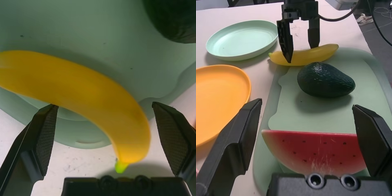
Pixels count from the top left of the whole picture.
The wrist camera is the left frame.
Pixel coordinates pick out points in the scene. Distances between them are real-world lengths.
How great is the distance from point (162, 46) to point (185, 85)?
0.046m

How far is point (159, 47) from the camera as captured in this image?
137mm

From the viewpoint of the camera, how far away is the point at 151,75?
0.147 metres

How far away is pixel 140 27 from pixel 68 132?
0.118m

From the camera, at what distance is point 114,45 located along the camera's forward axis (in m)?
0.133

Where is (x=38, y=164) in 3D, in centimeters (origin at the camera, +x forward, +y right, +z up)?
(8.3, -3.2, -3.5)

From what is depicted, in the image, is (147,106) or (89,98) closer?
(89,98)

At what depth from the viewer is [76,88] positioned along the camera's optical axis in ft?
0.378

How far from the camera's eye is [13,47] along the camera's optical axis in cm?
13.0

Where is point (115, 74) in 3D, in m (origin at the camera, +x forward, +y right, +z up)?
(0.144, 0.015, 0.021)

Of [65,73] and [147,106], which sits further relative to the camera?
[147,106]

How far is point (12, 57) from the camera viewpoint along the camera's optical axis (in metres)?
0.109

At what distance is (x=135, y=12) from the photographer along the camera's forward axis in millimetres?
123

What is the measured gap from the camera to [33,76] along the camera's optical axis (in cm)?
10.8

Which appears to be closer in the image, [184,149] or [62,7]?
[184,149]

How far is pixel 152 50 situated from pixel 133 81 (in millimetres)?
30
